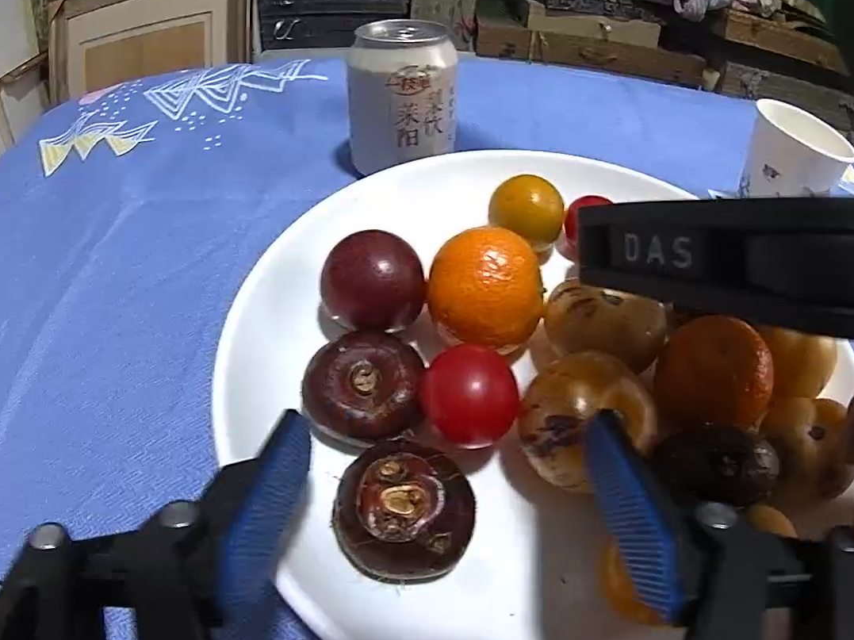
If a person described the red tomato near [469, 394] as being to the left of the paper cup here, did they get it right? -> Yes.
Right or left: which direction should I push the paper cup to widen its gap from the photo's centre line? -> Right.
